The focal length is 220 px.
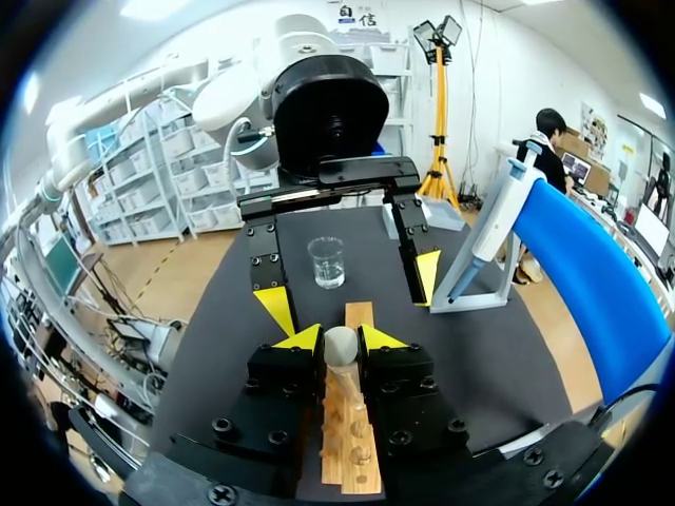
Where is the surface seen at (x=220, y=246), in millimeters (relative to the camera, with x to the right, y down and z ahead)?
(-1199, 3, 1980)

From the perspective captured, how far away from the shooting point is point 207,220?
6.534ft

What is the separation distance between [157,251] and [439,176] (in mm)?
3127

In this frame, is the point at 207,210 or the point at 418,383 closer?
the point at 418,383

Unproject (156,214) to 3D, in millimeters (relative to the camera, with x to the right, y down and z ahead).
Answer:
(-2352, -398, 2081)

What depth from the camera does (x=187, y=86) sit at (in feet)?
1.160

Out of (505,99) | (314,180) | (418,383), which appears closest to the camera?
(418,383)

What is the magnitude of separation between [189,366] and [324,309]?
282 millimetres

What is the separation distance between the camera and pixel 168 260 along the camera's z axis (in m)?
1.860

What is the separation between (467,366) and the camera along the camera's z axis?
0.262 meters

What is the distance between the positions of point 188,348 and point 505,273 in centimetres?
59.3

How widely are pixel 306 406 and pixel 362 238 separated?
0.509 m

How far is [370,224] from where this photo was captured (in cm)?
61.6

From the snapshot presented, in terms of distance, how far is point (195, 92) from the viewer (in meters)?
0.362

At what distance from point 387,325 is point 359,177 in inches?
11.01

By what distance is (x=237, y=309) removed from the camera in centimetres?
39.9

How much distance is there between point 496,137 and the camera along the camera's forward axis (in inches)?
75.45

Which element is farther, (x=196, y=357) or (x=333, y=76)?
(x=196, y=357)

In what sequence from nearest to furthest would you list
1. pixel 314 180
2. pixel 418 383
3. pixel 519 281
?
pixel 418 383, pixel 314 180, pixel 519 281

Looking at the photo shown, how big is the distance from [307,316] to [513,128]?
118.33 inches

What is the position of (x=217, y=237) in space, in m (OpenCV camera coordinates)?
(-1.321, -0.087, 2.111)

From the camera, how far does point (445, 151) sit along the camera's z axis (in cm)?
206.7
